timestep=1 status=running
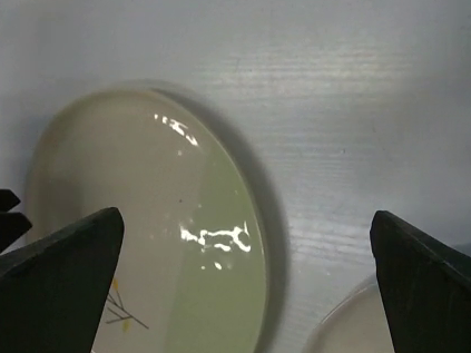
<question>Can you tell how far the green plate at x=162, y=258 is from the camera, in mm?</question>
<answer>283 mm</answer>
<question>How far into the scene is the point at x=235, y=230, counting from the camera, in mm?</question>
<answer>249 mm</answer>
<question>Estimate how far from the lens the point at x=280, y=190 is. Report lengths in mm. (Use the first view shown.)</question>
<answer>230 mm</answer>
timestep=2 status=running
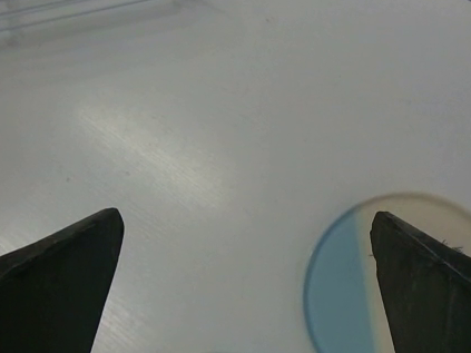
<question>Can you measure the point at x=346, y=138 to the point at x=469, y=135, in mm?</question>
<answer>128 mm</answer>
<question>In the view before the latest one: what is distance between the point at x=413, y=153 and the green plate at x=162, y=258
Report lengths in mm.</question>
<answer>167 mm</answer>
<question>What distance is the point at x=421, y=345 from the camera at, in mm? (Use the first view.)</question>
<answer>102 mm</answer>
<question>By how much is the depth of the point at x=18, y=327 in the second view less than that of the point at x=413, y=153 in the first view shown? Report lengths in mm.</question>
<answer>100 mm</answer>
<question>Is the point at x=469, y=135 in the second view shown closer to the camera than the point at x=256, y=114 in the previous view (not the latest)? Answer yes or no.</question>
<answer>No</answer>
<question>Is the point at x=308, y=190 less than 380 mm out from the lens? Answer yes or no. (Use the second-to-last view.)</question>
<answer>Yes</answer>
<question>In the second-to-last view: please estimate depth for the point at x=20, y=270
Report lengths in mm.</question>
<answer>93 mm</answer>
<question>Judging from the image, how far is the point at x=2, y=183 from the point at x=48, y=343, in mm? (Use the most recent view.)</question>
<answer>422 mm</answer>
